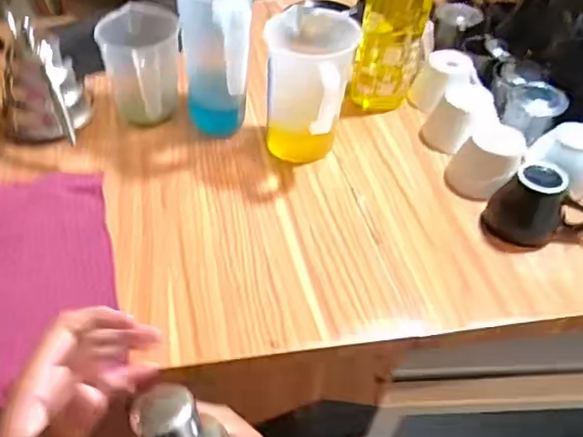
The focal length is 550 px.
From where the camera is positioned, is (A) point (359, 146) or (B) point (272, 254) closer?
(B) point (272, 254)

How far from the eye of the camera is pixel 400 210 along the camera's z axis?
2.453ft

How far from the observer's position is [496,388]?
3.148 feet

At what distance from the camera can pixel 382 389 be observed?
2.294 feet

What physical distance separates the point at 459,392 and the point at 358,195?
42.2 centimetres

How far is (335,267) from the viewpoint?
0.66m

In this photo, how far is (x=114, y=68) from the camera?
0.77m

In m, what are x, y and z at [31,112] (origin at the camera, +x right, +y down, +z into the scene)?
(-0.368, -0.151, 0.742)

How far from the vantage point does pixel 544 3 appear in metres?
0.96

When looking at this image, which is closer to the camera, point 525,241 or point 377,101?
point 525,241

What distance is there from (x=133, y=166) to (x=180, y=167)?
0.215 feet

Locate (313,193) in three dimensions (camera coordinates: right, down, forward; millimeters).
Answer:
(24, -32, 752)

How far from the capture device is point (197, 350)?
564mm

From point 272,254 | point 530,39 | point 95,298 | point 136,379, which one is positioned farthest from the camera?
point 530,39

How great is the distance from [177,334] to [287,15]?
424 mm

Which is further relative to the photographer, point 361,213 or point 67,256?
point 361,213

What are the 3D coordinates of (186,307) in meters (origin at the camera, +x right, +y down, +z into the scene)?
(-0.117, 0.099, 0.601)

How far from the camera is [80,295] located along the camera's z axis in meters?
0.60

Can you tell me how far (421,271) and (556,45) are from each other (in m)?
0.50

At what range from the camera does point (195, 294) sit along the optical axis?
2.015ft

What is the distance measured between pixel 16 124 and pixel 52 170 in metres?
0.09

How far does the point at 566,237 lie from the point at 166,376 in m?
0.49

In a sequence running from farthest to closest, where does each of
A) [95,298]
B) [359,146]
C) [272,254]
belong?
1. [359,146]
2. [272,254]
3. [95,298]
